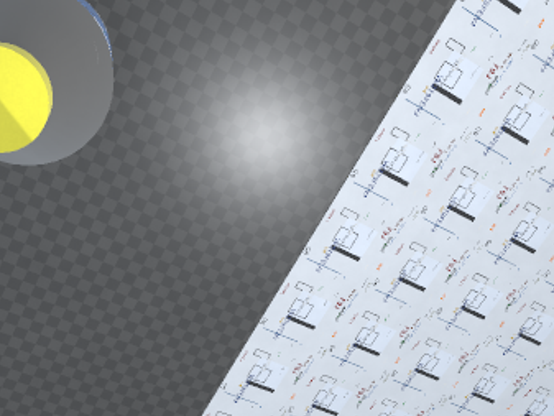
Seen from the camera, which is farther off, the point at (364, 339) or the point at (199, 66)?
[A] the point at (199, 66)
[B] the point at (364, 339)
[B] the point at (364, 339)
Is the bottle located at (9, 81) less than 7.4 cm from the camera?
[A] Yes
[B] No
[B] No
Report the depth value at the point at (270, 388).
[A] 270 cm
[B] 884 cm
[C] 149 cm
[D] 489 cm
[C] 149 cm
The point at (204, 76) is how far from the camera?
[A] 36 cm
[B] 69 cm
[A] 36 cm
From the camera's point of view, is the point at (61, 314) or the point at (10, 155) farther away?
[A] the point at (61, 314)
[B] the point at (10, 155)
[A] the point at (61, 314)
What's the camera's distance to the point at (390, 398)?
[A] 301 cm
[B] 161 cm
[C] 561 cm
[B] 161 cm
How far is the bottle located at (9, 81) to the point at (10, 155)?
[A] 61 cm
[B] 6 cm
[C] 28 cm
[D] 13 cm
[B] 6 cm
